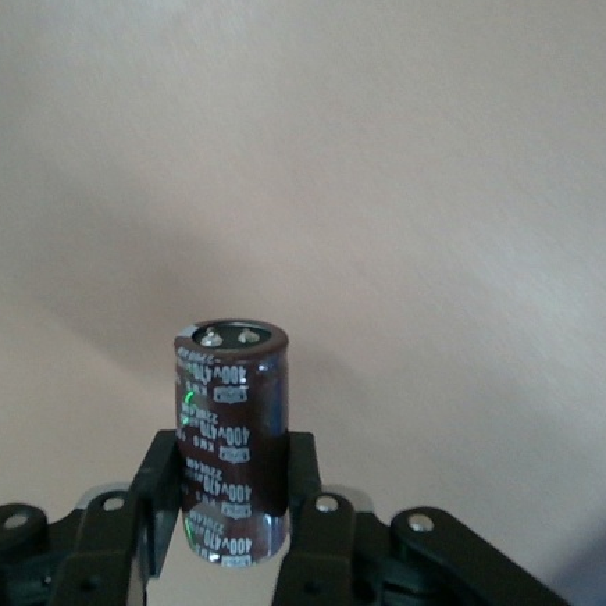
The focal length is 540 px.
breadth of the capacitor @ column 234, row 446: 30mm
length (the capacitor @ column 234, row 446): 66mm
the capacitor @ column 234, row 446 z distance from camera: 138mm
